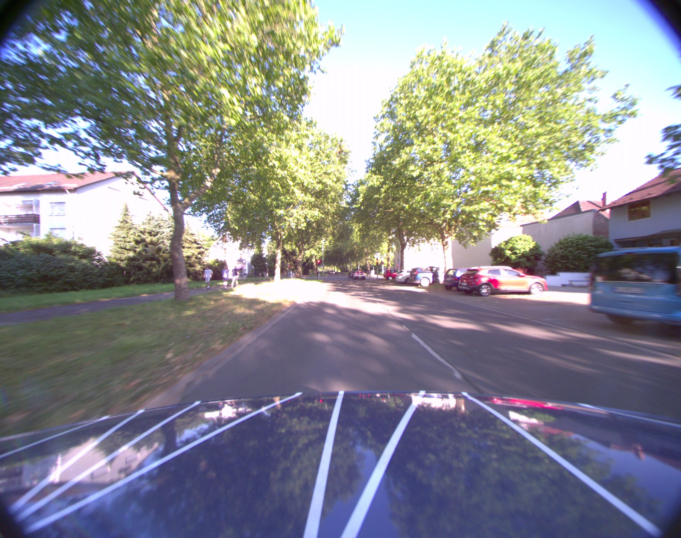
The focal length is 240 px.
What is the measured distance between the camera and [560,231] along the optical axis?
76.3 feet

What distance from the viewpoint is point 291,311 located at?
389 inches

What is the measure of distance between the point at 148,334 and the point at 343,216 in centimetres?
1977

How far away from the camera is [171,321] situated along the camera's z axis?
7151mm

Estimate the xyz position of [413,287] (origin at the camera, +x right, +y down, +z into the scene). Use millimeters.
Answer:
(6135, 1341, 20560)

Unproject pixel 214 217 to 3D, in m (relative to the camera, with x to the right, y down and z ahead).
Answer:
(-12.52, -5.35, 23.45)

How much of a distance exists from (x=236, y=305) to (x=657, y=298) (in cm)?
1207

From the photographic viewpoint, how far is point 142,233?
27421mm

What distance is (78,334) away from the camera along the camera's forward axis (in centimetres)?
559

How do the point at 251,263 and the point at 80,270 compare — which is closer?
the point at 80,270

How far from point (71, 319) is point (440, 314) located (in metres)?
12.0

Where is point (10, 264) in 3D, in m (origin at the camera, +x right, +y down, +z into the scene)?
(-22.81, -0.46, 16.44)

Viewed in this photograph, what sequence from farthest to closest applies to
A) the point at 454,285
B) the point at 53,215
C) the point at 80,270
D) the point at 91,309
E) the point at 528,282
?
the point at 53,215 → the point at 80,270 → the point at 454,285 → the point at 528,282 → the point at 91,309

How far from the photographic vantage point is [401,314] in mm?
8783

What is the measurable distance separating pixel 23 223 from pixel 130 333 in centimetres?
3493

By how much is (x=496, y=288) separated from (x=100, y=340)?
14.6m

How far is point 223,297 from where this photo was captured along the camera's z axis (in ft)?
42.6

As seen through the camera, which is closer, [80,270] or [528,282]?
[528,282]

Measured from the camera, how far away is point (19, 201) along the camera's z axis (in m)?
25.7

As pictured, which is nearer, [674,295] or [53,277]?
[674,295]

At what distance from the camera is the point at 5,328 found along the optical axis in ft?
20.8

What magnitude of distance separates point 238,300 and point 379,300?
7.13 metres

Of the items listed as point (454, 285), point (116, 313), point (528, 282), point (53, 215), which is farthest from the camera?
point (53, 215)
